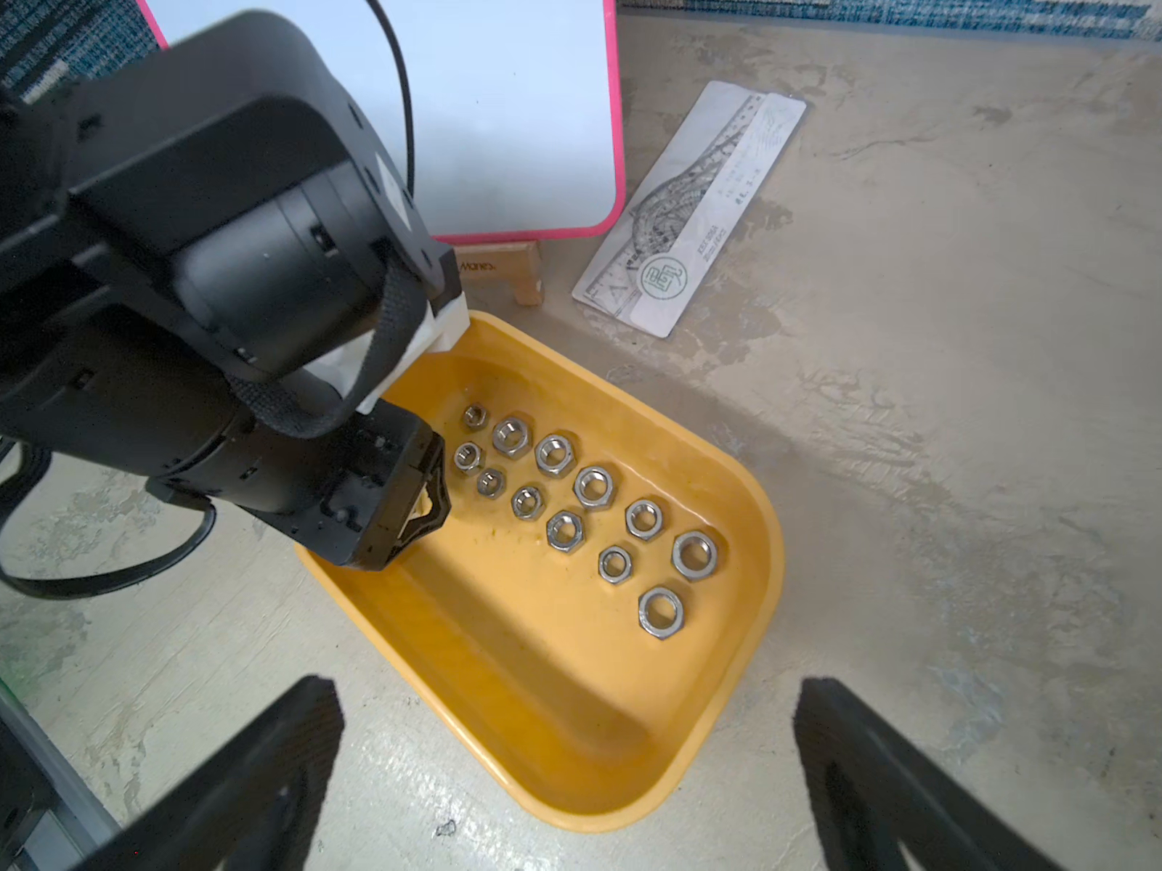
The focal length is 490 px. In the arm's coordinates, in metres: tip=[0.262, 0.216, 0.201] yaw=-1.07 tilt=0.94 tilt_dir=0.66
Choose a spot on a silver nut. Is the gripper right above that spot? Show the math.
Silver nut: at (693, 549)
Spot straight below the gripper: (640, 702)
Offset right in the picture ≈ 0.034 m
Offset up in the picture ≈ 0.073 m
Picture right, in the arm's axes = (cos(yaw), sin(yaw)) = (cos(-1.07), sin(-1.07)) = (0.480, -0.877)
Picture up, in the arm's axes = (-sin(yaw), cos(yaw)) = (0.877, 0.480)
Move = offset right · picture right + offset up · picture up = 0.034 · (0.480, -0.877) + 0.073 · (0.877, 0.480) = (0.080, 0.005) m
Target = tip + move = (0.262, 0.216) + (0.080, 0.005) = (0.342, 0.221) m
Length of the move = √(0.080² + 0.005²) = 0.080 m
Lined up (within 0.02 m)? 0.080 ≥ 0.02, so no
